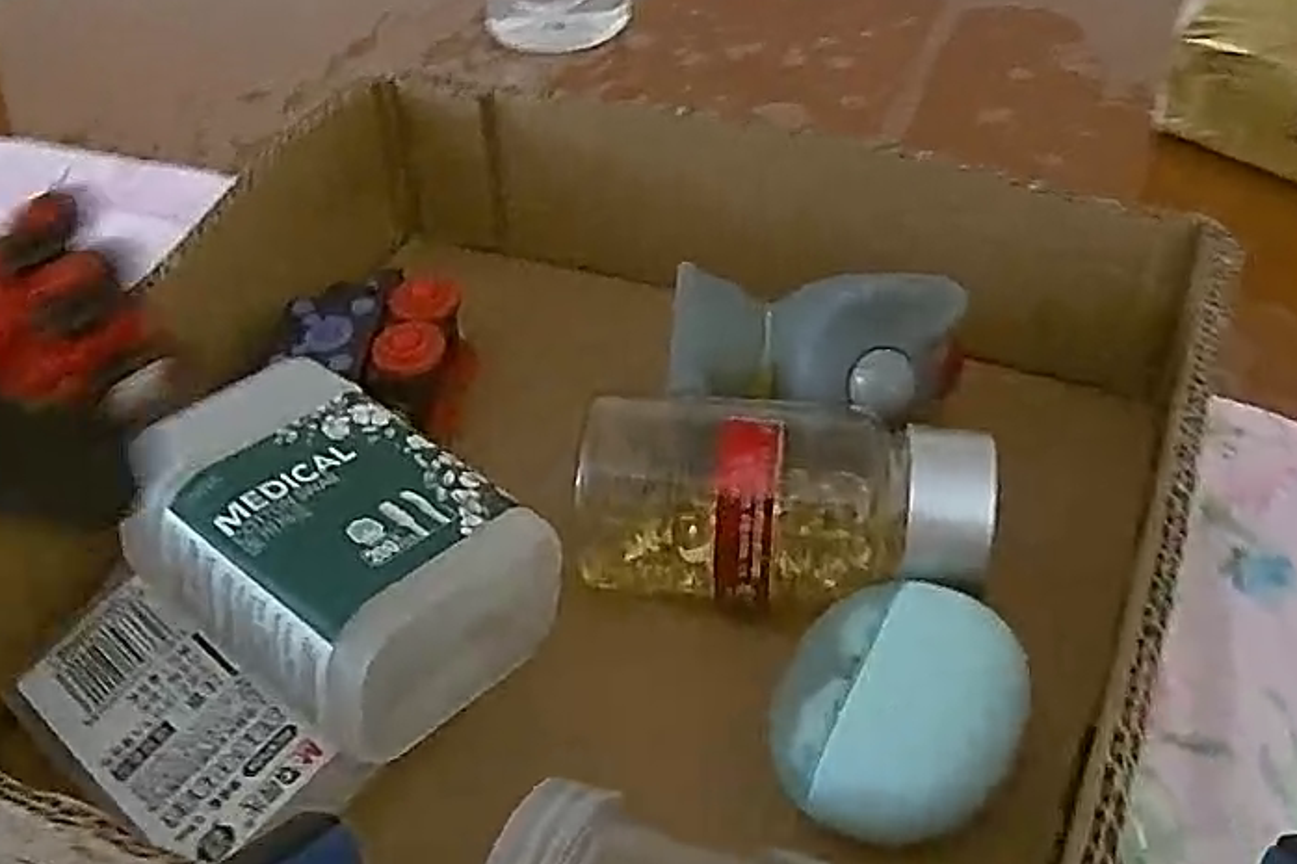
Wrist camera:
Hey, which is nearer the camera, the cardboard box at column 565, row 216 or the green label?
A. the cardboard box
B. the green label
B
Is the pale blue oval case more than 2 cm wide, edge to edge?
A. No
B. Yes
B
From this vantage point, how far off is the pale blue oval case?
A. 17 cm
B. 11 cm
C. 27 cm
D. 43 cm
C
